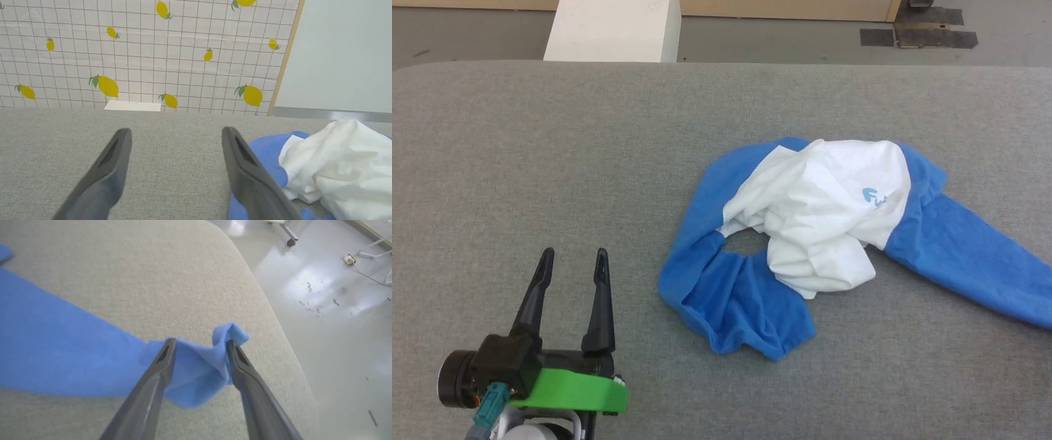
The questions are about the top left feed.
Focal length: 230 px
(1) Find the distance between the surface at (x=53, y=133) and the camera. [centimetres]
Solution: I'd estimate 32.7 centimeters.
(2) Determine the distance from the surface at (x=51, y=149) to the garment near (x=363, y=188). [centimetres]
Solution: Straight line: 34.9 centimeters.
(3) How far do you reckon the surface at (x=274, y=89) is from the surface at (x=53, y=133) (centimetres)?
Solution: Looks like 84.0 centimeters.
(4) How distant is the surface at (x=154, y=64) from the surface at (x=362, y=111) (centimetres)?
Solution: 110.2 centimeters
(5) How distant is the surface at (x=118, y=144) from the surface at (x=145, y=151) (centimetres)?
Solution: Somewhere around 22.3 centimeters.
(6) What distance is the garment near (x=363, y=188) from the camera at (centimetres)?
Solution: 20.9 centimeters, roughly.
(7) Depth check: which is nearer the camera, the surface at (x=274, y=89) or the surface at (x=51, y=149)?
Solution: The surface at (x=51, y=149) is closer to the camera.
